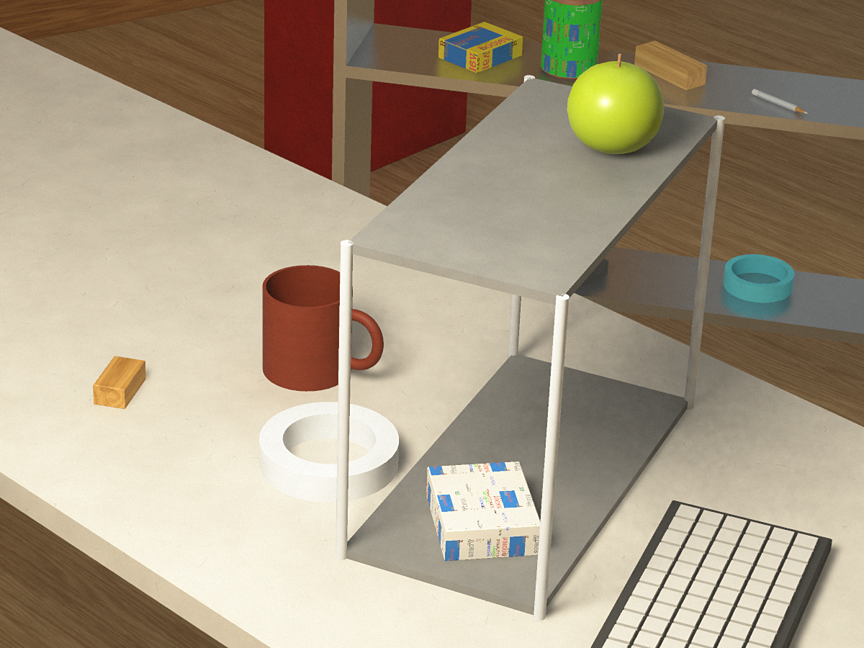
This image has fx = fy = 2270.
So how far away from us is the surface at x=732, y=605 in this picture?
approximately 1.69 m
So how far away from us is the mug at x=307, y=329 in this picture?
approximately 1.93 m
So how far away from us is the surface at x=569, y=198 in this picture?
approximately 1.69 m
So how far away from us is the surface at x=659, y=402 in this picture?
approximately 1.95 m
